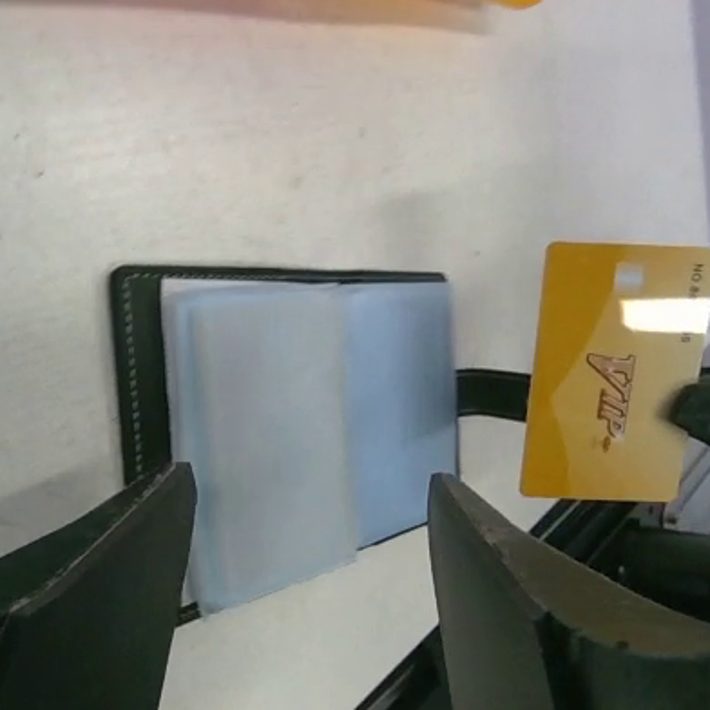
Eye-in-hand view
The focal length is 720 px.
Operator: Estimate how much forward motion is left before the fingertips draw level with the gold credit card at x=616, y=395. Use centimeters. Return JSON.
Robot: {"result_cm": 6.8}
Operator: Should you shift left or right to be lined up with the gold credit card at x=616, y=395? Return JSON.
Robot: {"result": "right"}
